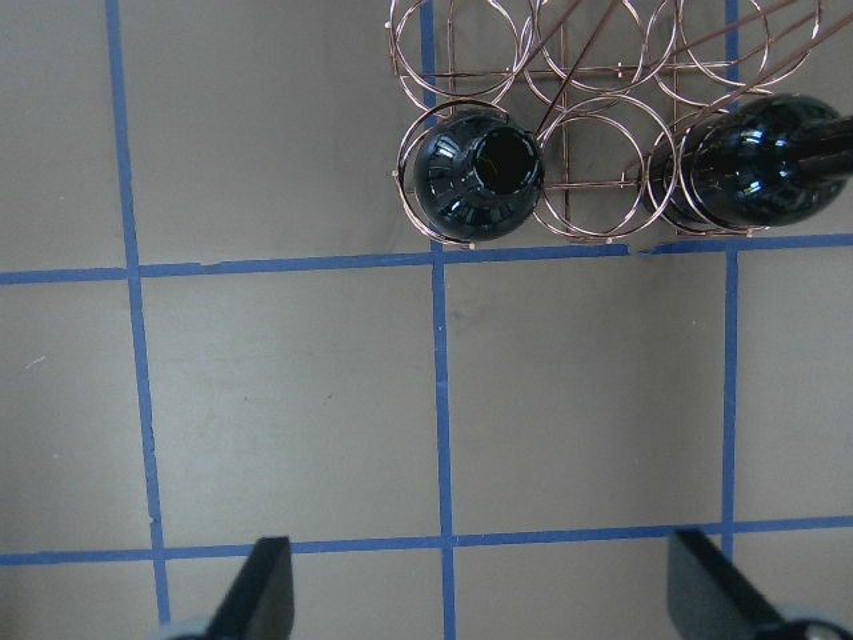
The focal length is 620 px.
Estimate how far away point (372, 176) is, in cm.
48.7
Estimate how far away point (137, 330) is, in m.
0.499
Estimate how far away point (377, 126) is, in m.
0.483
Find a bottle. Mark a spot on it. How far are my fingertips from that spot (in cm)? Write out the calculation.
Where the fingertips would meet: pixel (476, 547), depth ≈ 16.0 cm
Bottle: pixel (768, 163), depth ≈ 31.7 cm
Forward = object depth - fingertip depth = 31.7 - 16.0 = 15.7 cm
Right of the fingertips ≈ 16.1 cm
Down from the fingertips ≈ -13.9 cm
Distance = sqrt(forward^2 + right^2 + down^2) = sqrt(15.7^2 + 16.1^2 + (-13.9)^2) = 26.4 cm
